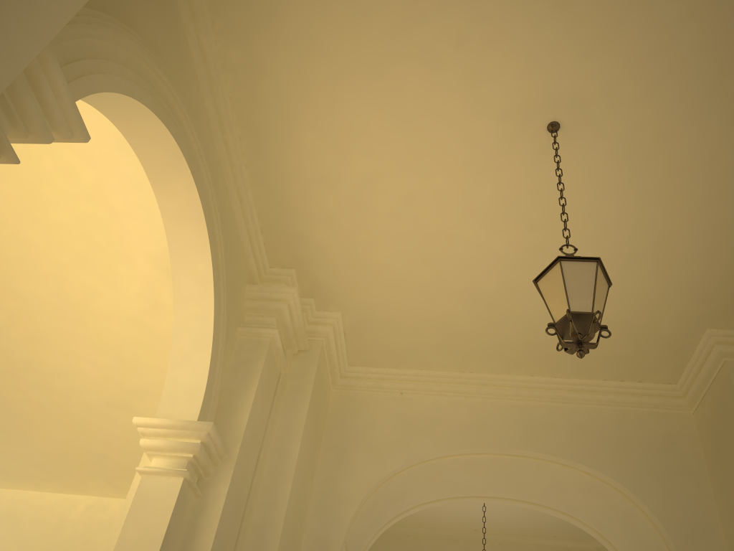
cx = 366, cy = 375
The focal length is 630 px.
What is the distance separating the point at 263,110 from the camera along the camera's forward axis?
5484 millimetres

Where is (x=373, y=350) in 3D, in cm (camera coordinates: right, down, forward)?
(9, -32, 784)

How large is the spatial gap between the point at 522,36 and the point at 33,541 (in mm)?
11920

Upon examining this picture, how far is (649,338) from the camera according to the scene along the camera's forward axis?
7116 millimetres

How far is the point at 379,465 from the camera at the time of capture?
7.43 metres

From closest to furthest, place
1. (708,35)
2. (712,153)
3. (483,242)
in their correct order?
(708,35) → (712,153) → (483,242)

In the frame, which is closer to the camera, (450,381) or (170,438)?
(170,438)

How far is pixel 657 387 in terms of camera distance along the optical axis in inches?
302

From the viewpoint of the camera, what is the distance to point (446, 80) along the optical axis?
16.7ft

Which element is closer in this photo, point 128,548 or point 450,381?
point 128,548

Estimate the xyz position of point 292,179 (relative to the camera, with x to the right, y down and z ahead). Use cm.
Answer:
(-71, -187, 600)

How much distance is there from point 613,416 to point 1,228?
7.49 meters

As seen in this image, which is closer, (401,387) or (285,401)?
(285,401)

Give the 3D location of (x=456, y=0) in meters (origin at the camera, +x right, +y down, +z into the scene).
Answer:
(0.66, -2.76, 4.62)

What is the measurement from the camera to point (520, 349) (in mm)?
7501

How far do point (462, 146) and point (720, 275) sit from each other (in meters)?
2.99

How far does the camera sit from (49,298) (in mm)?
7944

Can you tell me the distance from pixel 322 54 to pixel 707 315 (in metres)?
4.77

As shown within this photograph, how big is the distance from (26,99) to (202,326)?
2.83m

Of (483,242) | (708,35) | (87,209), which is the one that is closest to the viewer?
(708,35)

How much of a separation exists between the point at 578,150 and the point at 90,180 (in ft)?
15.6

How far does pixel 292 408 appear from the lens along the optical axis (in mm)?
6788

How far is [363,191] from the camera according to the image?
602 centimetres
